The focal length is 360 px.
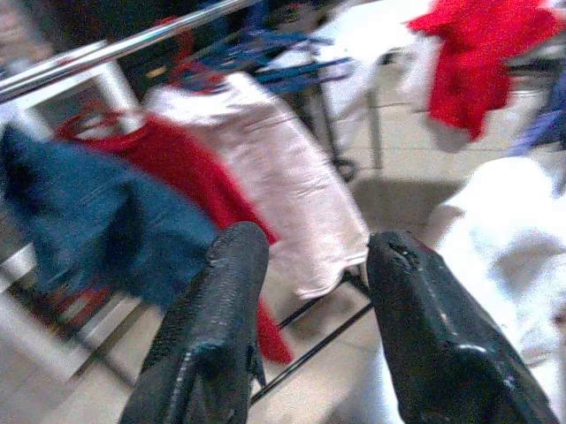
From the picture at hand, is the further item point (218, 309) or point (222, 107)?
point (222, 107)

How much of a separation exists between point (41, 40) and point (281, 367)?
1194 mm

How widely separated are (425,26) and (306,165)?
386mm

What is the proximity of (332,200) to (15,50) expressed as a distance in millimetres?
1005

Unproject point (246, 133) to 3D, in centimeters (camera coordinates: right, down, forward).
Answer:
(-7.0, -14.6, 64.2)

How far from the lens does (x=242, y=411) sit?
65 mm

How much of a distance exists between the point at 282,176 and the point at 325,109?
0.24m

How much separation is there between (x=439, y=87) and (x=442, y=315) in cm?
77.5

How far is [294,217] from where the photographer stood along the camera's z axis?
70.8 cm

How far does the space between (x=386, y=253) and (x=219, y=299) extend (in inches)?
1.62

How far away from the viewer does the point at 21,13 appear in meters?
1.01

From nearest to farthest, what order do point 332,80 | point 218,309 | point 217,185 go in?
point 218,309 < point 217,185 < point 332,80

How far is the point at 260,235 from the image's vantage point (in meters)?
0.09

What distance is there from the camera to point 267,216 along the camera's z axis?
72.7cm

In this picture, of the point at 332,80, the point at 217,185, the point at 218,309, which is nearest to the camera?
the point at 218,309

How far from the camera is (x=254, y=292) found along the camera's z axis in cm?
7.2

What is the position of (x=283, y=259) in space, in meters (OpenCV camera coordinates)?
(-0.004, 0.095, 0.778)

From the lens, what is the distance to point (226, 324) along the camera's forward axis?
0.06 metres

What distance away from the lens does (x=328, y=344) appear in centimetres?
104.6

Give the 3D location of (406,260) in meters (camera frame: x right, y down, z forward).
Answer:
(0.026, 0.010, 0.078)

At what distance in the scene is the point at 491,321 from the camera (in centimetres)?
6.3

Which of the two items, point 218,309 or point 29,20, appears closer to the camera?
point 218,309
